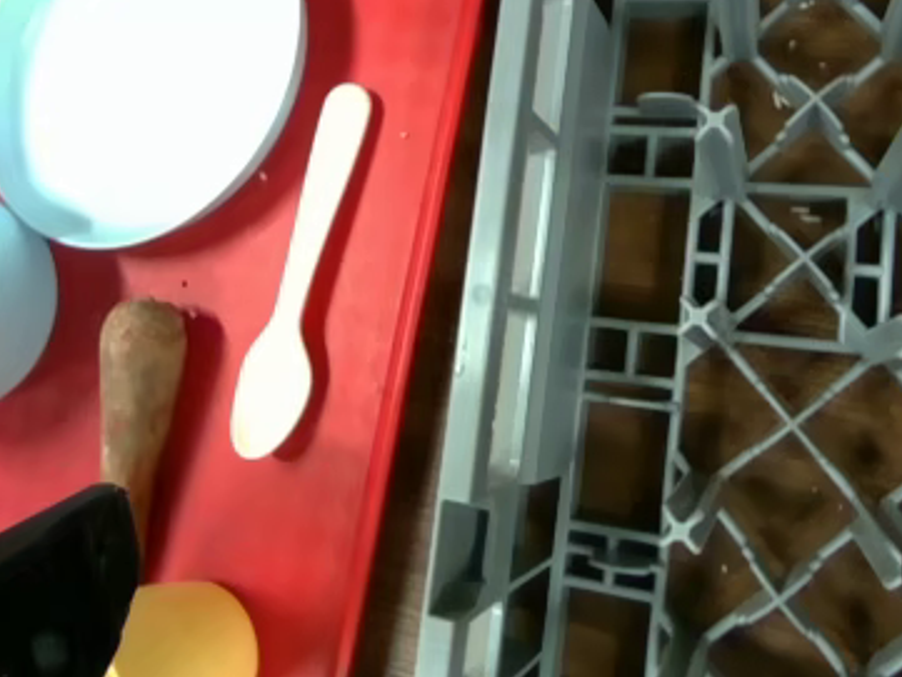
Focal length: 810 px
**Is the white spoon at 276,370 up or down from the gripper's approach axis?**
down

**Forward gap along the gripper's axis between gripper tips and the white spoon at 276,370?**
20.5 centimeters

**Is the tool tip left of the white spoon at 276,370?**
no

